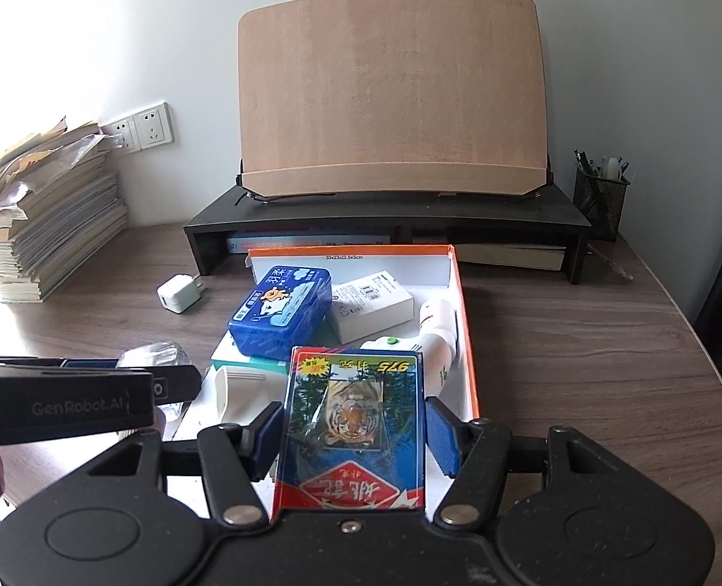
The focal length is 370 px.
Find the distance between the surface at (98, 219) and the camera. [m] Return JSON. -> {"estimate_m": 0.616}
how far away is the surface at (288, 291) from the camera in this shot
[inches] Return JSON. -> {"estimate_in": 11.9}
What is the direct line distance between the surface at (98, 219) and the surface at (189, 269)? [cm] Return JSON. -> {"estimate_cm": 33.4}
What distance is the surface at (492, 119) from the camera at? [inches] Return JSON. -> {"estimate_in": 15.3}
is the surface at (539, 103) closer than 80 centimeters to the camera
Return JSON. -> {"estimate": true}
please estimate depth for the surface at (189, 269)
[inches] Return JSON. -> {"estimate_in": 19.7}
